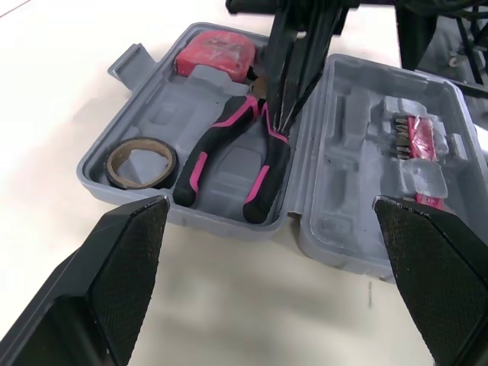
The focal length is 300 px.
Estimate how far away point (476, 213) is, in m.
0.189
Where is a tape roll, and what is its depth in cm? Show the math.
Position in the image: (119, 154)
Endpoints: (104, 163), (177, 163)
Size in pixels = 177 - 104 = 73 px
Real size ~ 4.2 cm
Depth = focal length * real size / size in pixels = 300 * 4.2 / 73 = 17.3 cm
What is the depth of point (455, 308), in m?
0.065
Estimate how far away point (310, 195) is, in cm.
17.4
